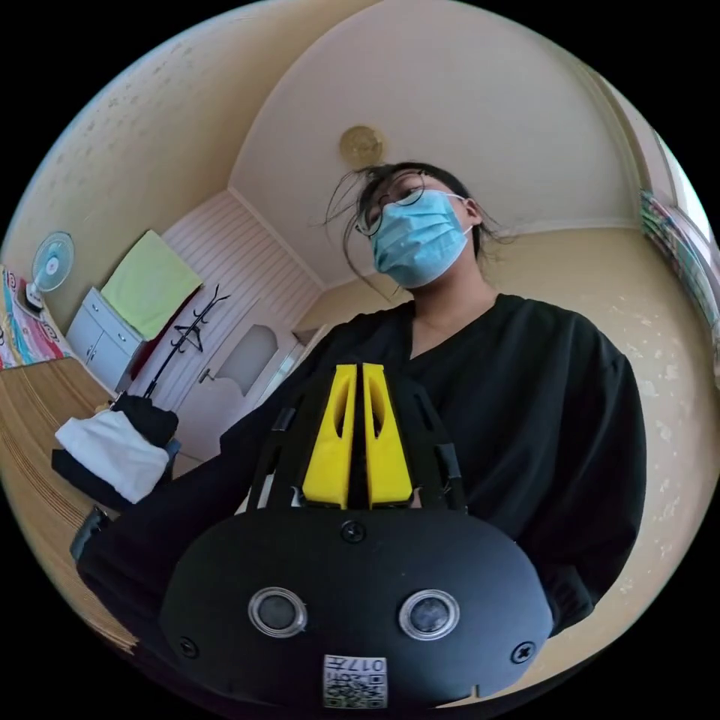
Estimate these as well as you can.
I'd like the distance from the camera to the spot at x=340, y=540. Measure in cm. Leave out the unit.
4.4
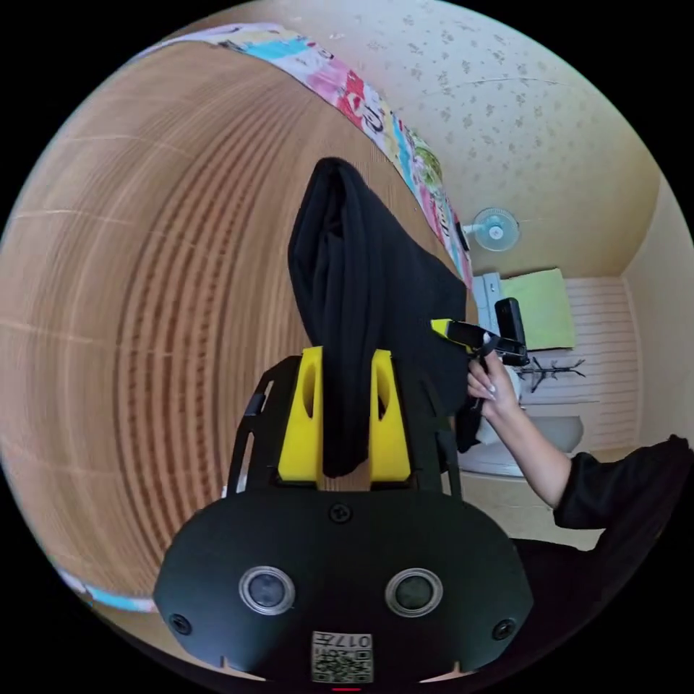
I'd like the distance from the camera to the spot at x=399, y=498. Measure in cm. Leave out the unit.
4.8
